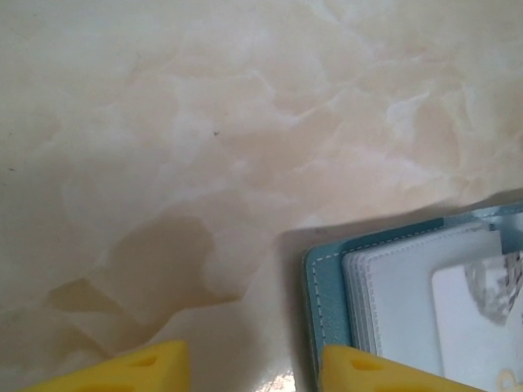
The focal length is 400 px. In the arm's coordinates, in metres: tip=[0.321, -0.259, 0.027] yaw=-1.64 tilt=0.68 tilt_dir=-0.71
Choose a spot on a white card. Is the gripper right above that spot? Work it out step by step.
White card: pixel (507, 324)
Going straight down, the gripper lands at: (233, 349)
Gap right in the picture ~ 0.086 m
Gap up in the picture ~ 0.003 m
Picture right, in the arm's axes = (cos(yaw), sin(yaw)) = (cos(-1.64), sin(-1.64)) = (-0.069, -0.998)
Picture up, in the arm's axes = (-sin(yaw), cos(yaw)) = (0.998, -0.069)
Move = gap right * picture right + gap up * picture up = 0.086 * (-0.069, -0.998) + 0.003 * (0.998, -0.069) = (-0.003, -0.086) m
New position = tip + move = (0.321, -0.259) + (-0.003, -0.086) = (0.318, -0.345) m
Distance to move = sqrt((-0.003)**2 + (-0.086)**2) = 0.086 m
Lined up (within 0.02 m)? 0.086 >= 0.02, so no
